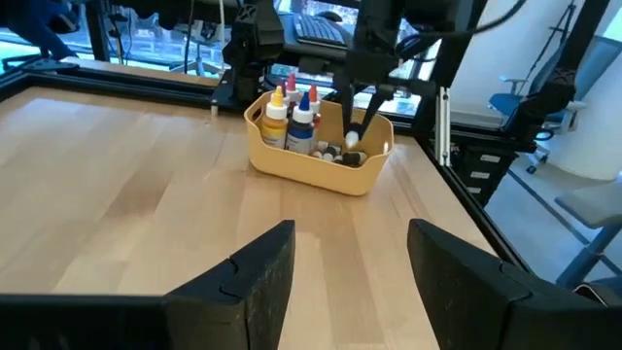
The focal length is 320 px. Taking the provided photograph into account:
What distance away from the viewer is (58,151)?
409 millimetres

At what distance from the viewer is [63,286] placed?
26.3 cm

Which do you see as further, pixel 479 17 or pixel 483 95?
pixel 483 95

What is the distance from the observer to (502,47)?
292.0 cm

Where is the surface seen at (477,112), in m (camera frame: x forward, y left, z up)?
(3.258, -1.704, 0.687)

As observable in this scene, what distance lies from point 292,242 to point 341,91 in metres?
0.369

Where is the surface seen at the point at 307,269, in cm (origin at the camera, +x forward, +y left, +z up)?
(33.0, 0.7, -9.6)

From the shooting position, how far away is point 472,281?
0.217 ft

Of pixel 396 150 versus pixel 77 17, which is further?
pixel 77 17

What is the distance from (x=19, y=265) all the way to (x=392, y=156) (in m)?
0.517

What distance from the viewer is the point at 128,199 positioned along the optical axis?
0.361 m

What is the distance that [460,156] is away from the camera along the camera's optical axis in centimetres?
69.1

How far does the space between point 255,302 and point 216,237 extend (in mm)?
295

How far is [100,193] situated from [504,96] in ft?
10.562

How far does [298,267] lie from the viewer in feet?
1.080

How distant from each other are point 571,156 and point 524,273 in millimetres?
3340

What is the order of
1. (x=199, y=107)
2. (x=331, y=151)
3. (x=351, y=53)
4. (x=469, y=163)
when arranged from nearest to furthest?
(x=351, y=53)
(x=331, y=151)
(x=199, y=107)
(x=469, y=163)

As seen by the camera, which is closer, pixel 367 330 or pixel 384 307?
pixel 367 330

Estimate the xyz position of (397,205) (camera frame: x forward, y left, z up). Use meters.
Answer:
(0.453, -0.119, -0.039)

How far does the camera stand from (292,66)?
2.980 feet

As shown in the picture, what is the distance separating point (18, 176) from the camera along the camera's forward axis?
1.173 feet

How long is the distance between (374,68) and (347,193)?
0.555ft

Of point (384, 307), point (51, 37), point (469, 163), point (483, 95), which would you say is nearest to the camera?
point (384, 307)
